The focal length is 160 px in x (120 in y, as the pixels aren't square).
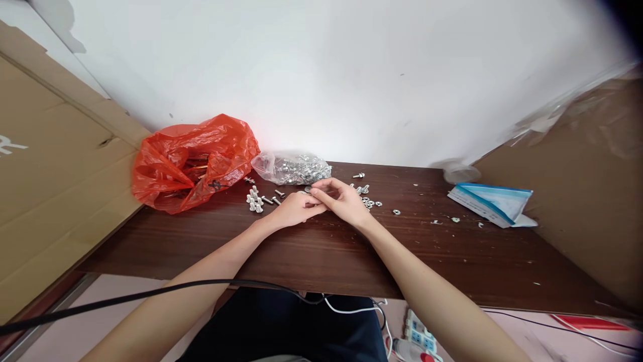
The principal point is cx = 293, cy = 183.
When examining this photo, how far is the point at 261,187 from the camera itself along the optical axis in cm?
38.2

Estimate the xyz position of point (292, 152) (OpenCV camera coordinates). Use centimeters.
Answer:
(-0.2, -11.2, 44.7)

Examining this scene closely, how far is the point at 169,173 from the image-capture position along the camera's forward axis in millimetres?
333

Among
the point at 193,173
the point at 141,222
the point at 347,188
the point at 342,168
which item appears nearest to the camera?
the point at 347,188

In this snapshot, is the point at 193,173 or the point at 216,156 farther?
the point at 193,173

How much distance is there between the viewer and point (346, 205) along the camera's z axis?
25.7 centimetres

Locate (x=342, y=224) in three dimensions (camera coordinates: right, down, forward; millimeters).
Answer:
(94, 105, 310)

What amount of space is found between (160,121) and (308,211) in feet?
1.52

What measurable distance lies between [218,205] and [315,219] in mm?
202

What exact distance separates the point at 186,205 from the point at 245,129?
0.751ft

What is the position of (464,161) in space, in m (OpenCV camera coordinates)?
(0.488, -0.083, 0.465)

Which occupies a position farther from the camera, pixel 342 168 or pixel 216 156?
pixel 342 168

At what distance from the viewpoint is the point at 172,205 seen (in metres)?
0.32

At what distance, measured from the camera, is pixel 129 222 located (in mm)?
303

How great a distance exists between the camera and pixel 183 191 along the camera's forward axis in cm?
35.9

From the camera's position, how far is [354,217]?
250 mm

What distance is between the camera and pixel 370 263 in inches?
10.24

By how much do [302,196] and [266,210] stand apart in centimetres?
9.7

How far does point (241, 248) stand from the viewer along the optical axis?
225mm

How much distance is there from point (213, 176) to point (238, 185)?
0.216ft

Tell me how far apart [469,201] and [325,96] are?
1.511ft

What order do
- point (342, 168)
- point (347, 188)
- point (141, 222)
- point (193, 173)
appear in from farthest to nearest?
point (342, 168) > point (193, 173) > point (141, 222) > point (347, 188)
